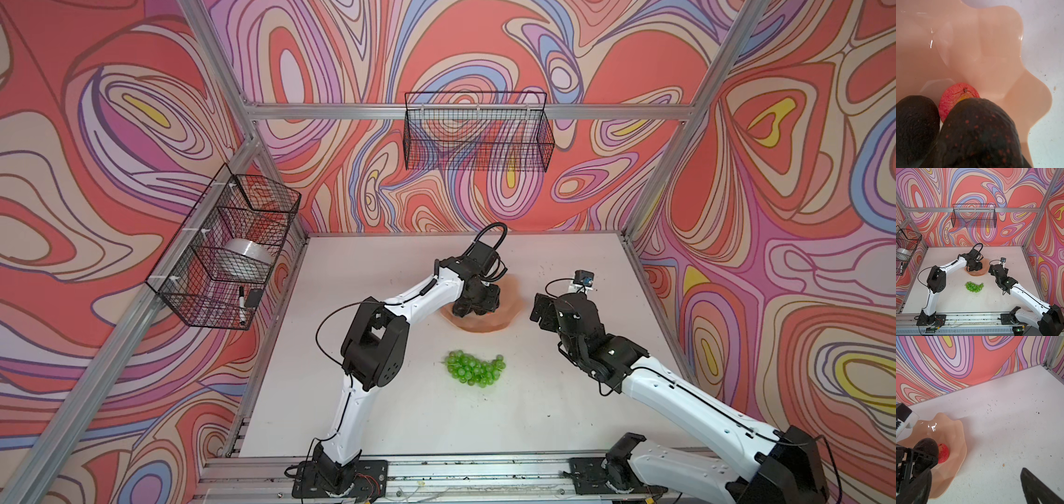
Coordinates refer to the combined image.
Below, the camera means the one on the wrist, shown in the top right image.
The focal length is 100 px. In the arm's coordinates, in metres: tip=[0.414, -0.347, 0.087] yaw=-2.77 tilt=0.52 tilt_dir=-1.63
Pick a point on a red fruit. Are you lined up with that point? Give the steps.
Red fruit: pixel (950, 100)
Spot straight below the gripper: (960, 121)
Offset right in the picture ≈ -0.018 m
Offset up in the picture ≈ 0.038 m
Picture right, in the arm's axes = (cos(yaw), sin(yaw)) = (cos(-2.77), sin(-2.77)) = (-0.932, -0.363)
Picture up, in the arm's axes = (-sin(yaw), cos(yaw)) = (0.363, -0.932)
Move = offset right × picture right + offset up × picture up = -0.018 × (-0.932, -0.363) + 0.038 × (0.363, -0.932) = (0.031, -0.029) m
Target = tip + move = (0.414, -0.347) + (0.031, -0.029) = (0.445, -0.376) m
Distance to move = √(0.031² + (-0.029)²) = 0.042 m
Lined up (within 0.02 m)? 0.042 ≥ 0.02, so no
